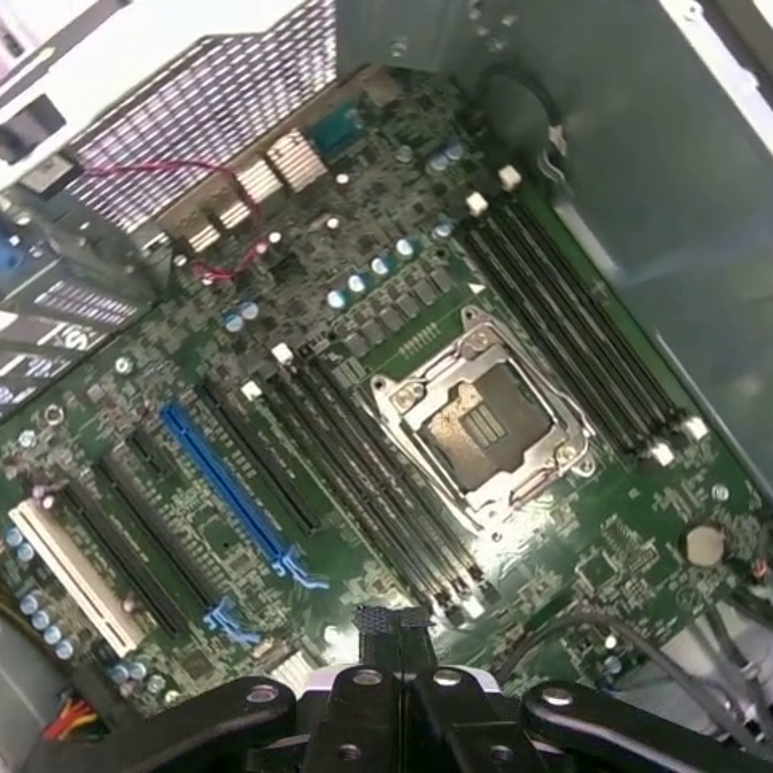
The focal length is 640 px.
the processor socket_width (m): 0.076
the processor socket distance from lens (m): 0.315
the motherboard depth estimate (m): 0.313
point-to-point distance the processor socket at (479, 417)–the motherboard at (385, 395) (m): 0.048
